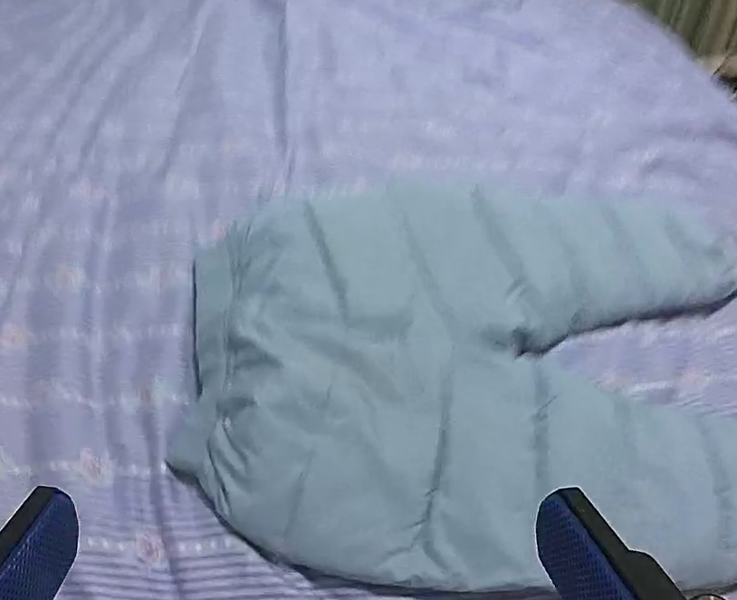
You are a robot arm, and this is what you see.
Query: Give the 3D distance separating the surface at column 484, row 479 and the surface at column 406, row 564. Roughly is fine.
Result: About 7 cm
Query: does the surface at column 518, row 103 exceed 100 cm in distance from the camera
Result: No
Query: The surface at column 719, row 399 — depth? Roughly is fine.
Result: About 40 cm
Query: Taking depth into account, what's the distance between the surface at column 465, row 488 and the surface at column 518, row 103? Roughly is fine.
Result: About 50 cm
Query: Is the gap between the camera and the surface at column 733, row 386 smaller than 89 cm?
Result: Yes
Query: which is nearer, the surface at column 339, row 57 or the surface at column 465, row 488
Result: The surface at column 465, row 488
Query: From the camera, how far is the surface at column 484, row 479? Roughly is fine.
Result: About 30 cm
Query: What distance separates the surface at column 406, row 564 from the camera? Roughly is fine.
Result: About 28 cm
